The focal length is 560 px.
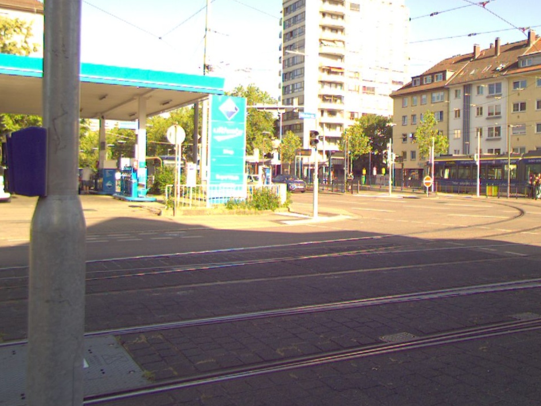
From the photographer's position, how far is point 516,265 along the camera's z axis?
8155mm

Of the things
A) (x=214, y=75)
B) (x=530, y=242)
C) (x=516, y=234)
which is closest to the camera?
(x=530, y=242)

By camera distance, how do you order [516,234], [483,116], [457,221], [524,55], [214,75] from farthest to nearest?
[483,116]
[524,55]
[214,75]
[457,221]
[516,234]

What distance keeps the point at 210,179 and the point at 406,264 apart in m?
12.3

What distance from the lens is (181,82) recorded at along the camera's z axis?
2339 centimetres

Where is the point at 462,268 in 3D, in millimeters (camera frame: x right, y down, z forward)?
(2689, 883, 7826)

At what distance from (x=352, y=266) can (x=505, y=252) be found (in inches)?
127

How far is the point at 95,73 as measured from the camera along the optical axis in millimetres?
21822

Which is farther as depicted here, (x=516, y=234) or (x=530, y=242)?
(x=516, y=234)

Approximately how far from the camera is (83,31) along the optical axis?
1.62 metres

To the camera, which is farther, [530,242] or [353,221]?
[353,221]

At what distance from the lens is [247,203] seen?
1940 cm

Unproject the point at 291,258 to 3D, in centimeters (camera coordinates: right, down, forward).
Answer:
(34, 82, 882)

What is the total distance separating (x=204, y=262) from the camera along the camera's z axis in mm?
8600

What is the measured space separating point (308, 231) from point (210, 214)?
17.9ft

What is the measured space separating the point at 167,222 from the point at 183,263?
7507 millimetres

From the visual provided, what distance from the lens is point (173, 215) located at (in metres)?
16.9

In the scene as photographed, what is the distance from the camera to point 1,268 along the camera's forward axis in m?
7.85

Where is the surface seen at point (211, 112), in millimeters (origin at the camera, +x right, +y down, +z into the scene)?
(-2023, -3044, 19657)

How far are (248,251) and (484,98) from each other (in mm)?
71572

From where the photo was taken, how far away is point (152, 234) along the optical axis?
1253 cm

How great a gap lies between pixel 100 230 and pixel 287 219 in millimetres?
5563
